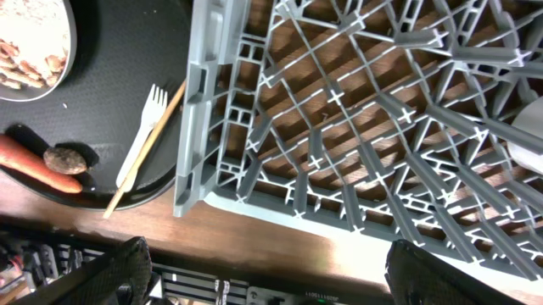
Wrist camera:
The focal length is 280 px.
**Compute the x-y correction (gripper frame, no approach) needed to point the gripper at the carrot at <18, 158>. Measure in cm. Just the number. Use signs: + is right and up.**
[-32.8, -8.3]

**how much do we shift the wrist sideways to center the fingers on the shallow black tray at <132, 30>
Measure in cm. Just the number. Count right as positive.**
-15.0

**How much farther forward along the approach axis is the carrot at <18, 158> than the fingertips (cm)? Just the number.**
24.6

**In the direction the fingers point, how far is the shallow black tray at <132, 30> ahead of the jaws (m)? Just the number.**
0.252

